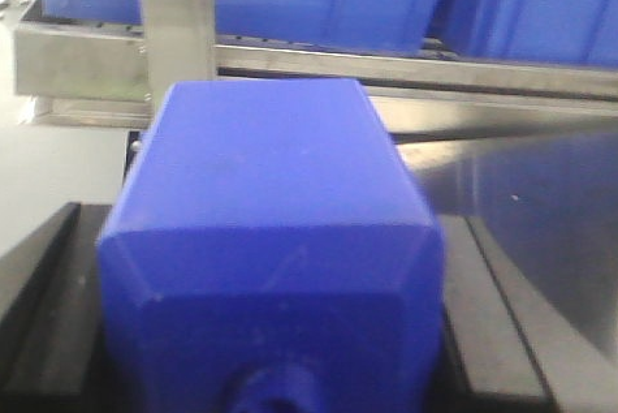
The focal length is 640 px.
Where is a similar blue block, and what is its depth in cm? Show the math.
Pixel: (269, 209)
Edge pixels: (99, 267), (443, 267)
Size in the image = 443 - 99 = 344 px
True size ~ 4.1 cm
Depth = focal length * true size / size in the image = 640 * 4.1 / 344 = 7.6 cm
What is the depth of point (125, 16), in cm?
64.5
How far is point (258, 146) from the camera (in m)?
0.095
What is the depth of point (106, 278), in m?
0.078
